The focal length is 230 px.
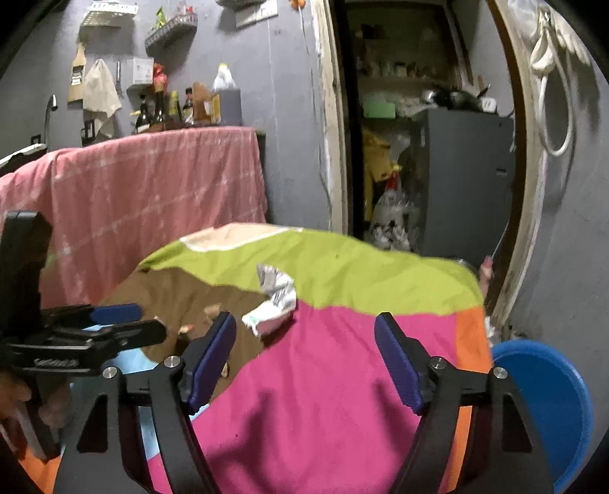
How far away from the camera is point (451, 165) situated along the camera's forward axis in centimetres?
82.8

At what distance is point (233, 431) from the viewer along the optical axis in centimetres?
11.8

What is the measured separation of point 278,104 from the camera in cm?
64.8

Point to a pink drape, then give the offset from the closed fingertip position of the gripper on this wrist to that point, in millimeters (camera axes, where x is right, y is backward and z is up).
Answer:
(152, 190), offset (-279, -230, 154)

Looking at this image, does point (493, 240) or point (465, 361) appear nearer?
point (465, 361)

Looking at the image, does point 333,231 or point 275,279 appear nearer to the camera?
point 275,279

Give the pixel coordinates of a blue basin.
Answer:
(548, 399)

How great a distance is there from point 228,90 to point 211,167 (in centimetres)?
27.7

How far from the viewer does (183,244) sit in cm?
37.0

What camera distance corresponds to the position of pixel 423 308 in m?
0.200

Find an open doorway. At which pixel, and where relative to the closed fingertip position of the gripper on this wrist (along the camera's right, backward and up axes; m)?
(419,152), offset (0.613, -0.910, 0.568)

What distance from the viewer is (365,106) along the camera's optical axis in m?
1.483

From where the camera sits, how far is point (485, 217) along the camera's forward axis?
0.858 m

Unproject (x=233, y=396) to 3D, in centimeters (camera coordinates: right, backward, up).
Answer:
(-5.1, -14.4, -10.6)

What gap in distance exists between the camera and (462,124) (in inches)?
28.62

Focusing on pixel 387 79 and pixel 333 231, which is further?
pixel 387 79

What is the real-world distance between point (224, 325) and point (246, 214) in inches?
22.73

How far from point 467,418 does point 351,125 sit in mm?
1421

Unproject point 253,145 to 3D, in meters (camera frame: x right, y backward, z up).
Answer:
(-0.148, -0.644, 0.326)

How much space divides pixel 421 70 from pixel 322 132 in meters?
1.525
